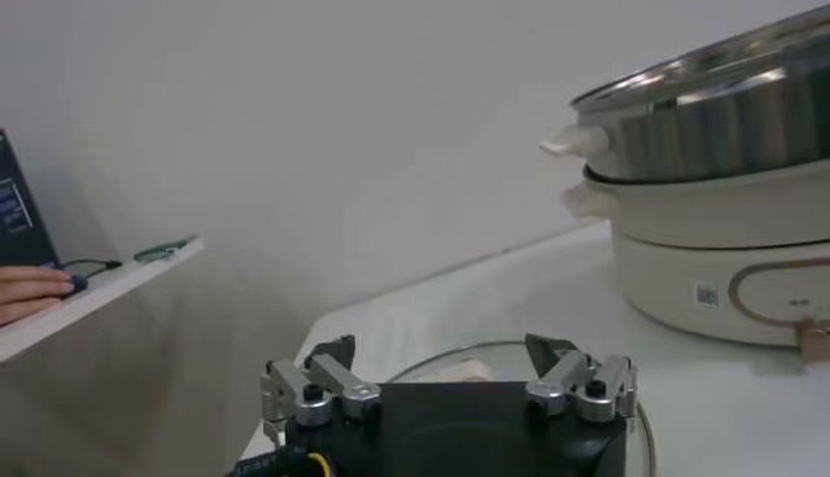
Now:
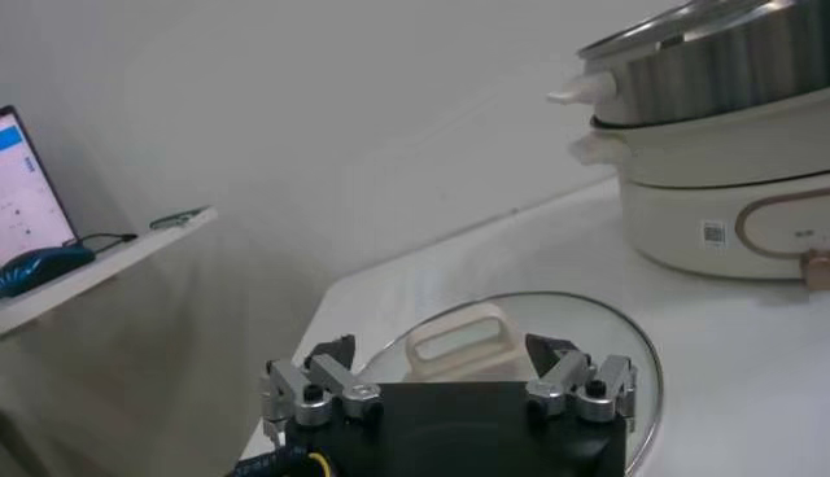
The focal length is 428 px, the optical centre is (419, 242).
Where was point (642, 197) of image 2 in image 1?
[635, 251]
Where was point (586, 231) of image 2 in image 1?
[579, 276]
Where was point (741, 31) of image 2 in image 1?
[733, 100]
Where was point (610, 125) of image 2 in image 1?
[602, 177]
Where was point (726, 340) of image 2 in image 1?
[721, 411]
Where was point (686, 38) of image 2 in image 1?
[679, 102]
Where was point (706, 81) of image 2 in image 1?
[699, 144]
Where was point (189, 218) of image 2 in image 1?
[175, 251]
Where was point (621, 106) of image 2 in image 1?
[614, 161]
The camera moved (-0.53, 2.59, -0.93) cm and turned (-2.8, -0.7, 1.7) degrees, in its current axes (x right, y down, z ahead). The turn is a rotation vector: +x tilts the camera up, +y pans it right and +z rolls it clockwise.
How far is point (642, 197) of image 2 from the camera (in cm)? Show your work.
Same point in image 1: (635, 251)
Lens distortion: small
With the camera's turn undone = (635, 251) rotated by (2.8, 0.7, -1.7) degrees = (642, 224)
Parallax in y = 224 - 197 = 27 px
Pixels from centre = 224 - 242 = -18 px
Depth = (focal length × move down - pixels from centre × move ahead) / parallax = (428 × 2.59 - (-18) × (-0.93)) / 27 = (1108.52 - 16.74) / 27 = 1091.78 / 27 = 40.4 cm
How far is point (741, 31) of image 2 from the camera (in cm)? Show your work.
Same point in image 1: (733, 100)
Lens distortion: small
With the camera's turn undone = (733, 100) rotated by (2.8, 0.7, -1.7) degrees = (742, 65)
Parallax in y = 65 - 31 = 34 px
Pixels from centre = 65 - 242 = -177 px
Depth = (focal length × move down - pixels from centre × move ahead) / parallax = (428 × 2.59 - (-177) × (-0.93)) / 34 = (1108.52 - 164.61) / 34 = 943.91 / 34 = 27.8 cm
